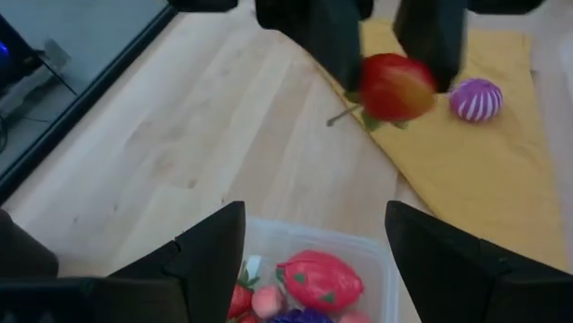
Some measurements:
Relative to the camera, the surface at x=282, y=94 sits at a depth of 45.0cm.
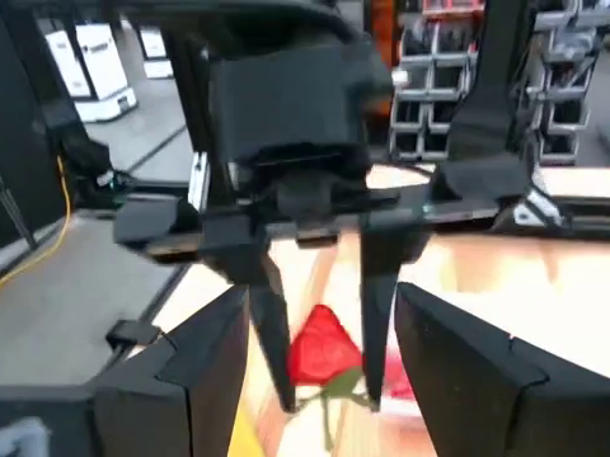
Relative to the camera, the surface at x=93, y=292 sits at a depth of 172.5cm.
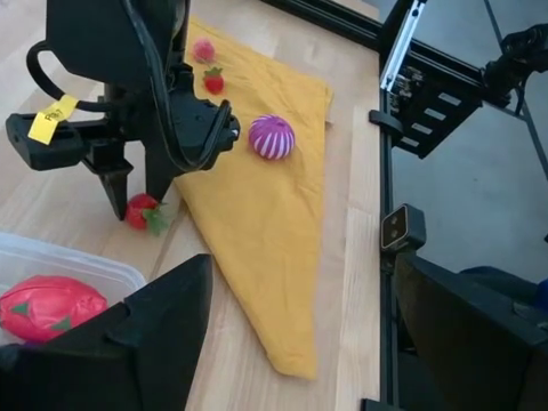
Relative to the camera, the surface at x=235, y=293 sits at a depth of 33.4cm.
